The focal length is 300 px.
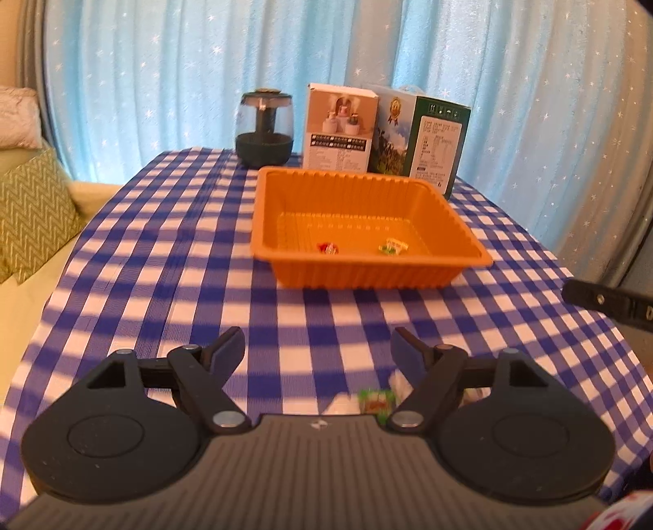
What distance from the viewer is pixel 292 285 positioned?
1.091 feet

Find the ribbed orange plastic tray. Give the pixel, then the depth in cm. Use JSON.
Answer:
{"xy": [469, 232], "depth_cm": 36.2}

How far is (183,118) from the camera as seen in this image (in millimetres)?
866

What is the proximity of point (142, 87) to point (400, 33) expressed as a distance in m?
0.834

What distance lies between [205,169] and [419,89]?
0.480 meters

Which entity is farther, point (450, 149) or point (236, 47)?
point (236, 47)

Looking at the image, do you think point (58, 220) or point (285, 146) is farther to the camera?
point (58, 220)

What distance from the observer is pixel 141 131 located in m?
0.871

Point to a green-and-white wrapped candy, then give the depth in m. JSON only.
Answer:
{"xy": [376, 402], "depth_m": 0.221}

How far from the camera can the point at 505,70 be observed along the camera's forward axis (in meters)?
0.659

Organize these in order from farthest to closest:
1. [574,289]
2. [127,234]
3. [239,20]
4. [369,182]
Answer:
[239,20], [369,182], [127,234], [574,289]

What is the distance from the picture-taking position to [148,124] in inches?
33.89

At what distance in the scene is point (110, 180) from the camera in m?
1.018

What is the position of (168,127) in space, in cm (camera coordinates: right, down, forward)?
(-51.1, -44.5, 88.2)

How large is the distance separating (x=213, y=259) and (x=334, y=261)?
0.529 ft

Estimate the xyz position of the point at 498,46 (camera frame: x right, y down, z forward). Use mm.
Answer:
(542, -637, 629)

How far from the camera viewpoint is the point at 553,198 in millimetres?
835

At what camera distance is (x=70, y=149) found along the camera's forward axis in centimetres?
92.4

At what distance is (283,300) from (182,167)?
448 millimetres
